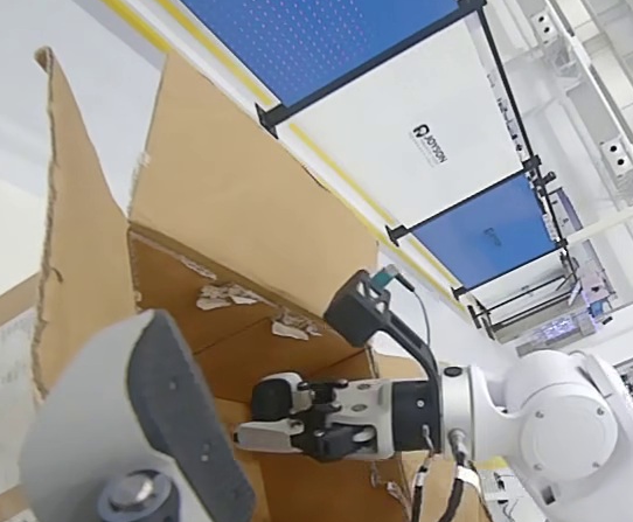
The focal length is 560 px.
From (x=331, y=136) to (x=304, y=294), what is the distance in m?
2.64

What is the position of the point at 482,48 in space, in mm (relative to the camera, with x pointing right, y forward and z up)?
(795, 2703, 1030)

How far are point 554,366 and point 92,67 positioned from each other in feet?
5.93

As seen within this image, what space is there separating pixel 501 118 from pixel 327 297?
2913mm

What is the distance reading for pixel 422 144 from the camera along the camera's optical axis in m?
3.20

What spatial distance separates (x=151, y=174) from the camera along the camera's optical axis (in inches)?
14.64

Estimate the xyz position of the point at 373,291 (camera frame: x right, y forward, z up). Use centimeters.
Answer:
(4.1, 40.4, -2.2)

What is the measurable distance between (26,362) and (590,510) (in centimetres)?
38.2

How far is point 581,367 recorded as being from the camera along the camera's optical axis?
1.304 ft

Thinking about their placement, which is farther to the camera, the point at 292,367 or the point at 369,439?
the point at 292,367

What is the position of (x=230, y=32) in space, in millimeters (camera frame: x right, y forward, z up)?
(-329, 2471, 911)

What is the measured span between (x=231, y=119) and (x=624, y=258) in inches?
297.46

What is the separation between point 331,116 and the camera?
2.93 metres

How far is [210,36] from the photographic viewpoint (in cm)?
247.1

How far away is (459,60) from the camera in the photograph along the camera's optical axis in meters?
2.74

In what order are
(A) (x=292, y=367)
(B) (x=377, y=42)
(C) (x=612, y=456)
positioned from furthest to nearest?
(B) (x=377, y=42), (A) (x=292, y=367), (C) (x=612, y=456)

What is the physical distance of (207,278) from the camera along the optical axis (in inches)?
16.60

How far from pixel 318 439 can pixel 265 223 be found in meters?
0.17

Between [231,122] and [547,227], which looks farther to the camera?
[547,227]

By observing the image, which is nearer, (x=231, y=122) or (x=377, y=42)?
(x=231, y=122)

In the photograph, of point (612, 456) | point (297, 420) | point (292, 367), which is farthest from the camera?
point (292, 367)

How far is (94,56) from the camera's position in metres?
1.90

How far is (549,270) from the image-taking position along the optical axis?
5.07 meters
